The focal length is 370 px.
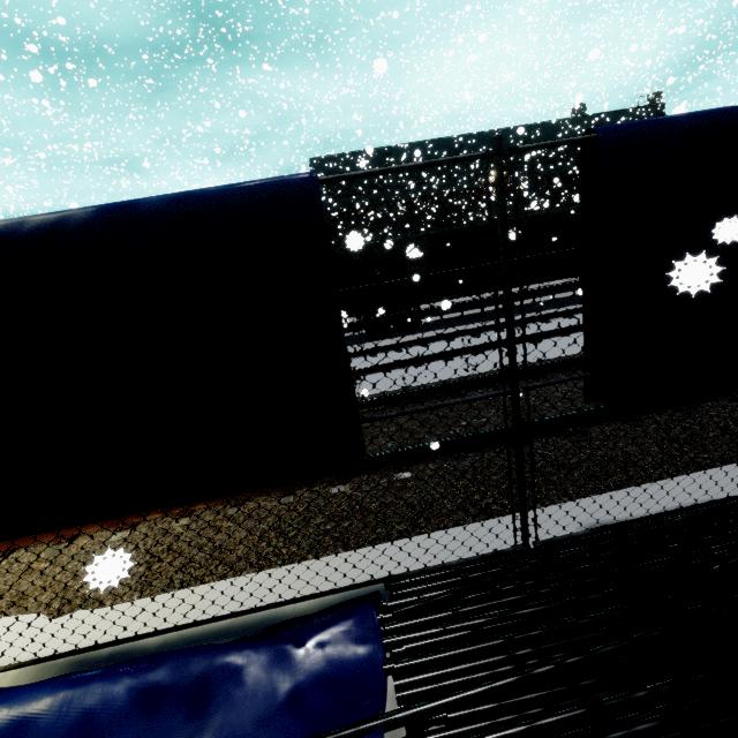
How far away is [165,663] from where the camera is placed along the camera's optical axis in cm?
246

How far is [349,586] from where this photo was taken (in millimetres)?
2963

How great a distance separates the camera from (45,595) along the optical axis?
3654 mm

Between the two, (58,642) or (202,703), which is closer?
(202,703)

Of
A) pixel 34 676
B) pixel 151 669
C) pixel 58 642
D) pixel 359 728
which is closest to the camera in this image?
pixel 359 728

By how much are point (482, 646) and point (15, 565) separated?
4.99m

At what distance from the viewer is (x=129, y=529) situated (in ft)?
14.0

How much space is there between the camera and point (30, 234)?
6.77ft

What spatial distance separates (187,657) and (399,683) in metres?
1.43

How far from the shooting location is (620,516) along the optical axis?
341cm

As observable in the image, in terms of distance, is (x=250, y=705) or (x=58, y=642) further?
(x=58, y=642)

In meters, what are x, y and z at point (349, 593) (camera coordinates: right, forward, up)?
(-0.16, 3.09, -1.88)

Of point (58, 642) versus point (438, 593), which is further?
point (58, 642)

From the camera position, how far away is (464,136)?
40.8 meters

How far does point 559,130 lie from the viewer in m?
41.7

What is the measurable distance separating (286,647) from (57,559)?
3.26m

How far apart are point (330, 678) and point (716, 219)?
394cm

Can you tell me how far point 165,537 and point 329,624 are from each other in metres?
2.44

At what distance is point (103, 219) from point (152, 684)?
288cm

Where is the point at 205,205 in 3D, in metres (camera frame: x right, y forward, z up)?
(-0.94, 2.12, 0.94)

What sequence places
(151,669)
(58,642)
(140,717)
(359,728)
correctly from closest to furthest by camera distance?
1. (359,728)
2. (140,717)
3. (151,669)
4. (58,642)

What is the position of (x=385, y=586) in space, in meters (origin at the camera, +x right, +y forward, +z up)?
(0.14, 3.06, -1.80)

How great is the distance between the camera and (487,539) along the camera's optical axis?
3.42 m
